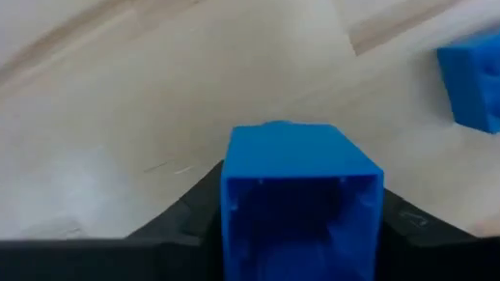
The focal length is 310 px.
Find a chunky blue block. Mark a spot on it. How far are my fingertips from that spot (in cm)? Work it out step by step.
Where the fingertips would meet: at (283, 173), depth: about 11.0 cm
Chunky blue block: at (302, 183), depth: about 6.6 cm
Ahead = object depth - fingertip depth = 6.6 - 11.0 = -4.4 cm
Right of the fingertips: about 0.0 cm
Down from the fingertips: about -0.5 cm
Straight-line distance = sqrt(ahead^2 + right^2 + down^2) = sqrt((-4.4)^2 + 0.0^2 + (-0.5)^2) = 4.4 cm
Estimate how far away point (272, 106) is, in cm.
12.0
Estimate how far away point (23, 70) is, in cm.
11.4
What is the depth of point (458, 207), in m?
0.132
